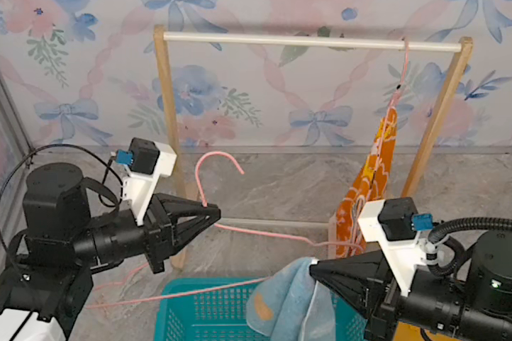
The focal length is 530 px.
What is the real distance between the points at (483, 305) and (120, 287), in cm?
70.8
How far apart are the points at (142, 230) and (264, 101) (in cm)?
63.2
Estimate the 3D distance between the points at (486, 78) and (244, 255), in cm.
63.5
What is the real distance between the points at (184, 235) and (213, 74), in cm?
55.4
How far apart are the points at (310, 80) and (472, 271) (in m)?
0.748
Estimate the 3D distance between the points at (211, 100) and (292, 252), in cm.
38.0
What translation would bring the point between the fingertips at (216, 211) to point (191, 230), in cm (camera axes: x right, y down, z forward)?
-3.1, 2.3, -1.3
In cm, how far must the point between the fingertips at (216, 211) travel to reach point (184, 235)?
5.1
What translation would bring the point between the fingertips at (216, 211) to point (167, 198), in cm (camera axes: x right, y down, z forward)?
-5.8, -1.6, -2.8
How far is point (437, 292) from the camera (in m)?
0.507
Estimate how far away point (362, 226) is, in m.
0.493
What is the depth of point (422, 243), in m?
0.485
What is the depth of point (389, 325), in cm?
50.2
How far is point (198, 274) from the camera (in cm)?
103.3
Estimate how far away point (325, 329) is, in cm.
71.0
